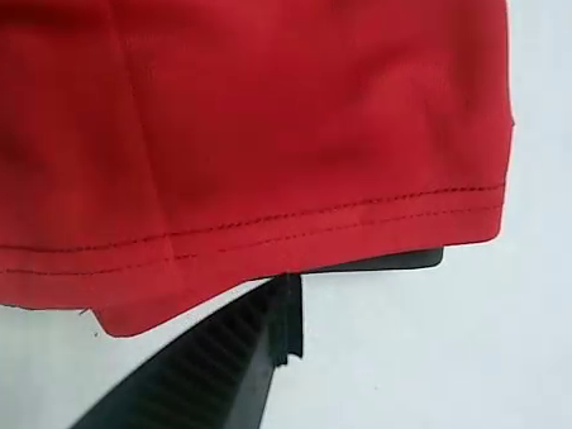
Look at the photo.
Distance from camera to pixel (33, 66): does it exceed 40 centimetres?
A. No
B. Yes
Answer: A. No
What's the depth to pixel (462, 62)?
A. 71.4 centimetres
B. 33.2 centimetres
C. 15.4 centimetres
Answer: C. 15.4 centimetres
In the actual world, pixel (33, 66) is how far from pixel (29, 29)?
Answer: 0.9 centimetres
